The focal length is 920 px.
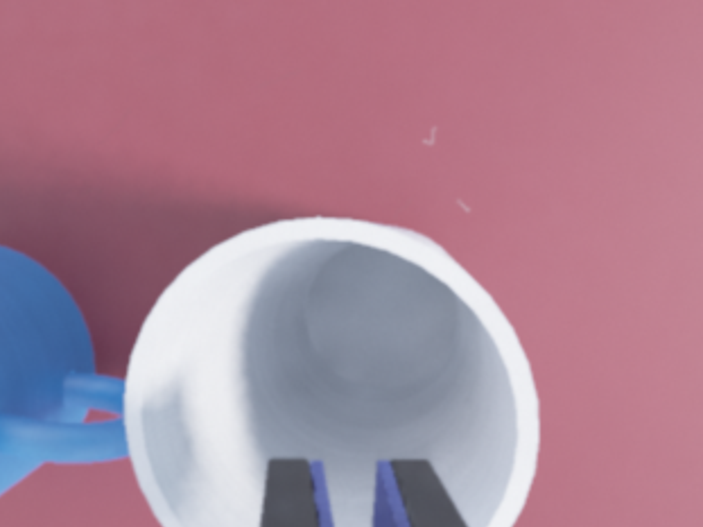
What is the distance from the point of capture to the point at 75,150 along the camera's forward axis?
0.270 meters

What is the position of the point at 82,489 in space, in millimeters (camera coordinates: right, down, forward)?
(-86, 73, 283)

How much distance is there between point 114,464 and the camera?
281 mm

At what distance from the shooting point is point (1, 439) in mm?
210

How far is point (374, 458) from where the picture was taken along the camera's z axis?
8.48 inches

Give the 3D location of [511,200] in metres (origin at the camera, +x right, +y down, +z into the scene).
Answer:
(0.043, -0.016, 0.257)

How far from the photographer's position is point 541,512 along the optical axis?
0.266 metres

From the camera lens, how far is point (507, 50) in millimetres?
253

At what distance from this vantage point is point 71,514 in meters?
0.285

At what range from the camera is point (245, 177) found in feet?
0.870

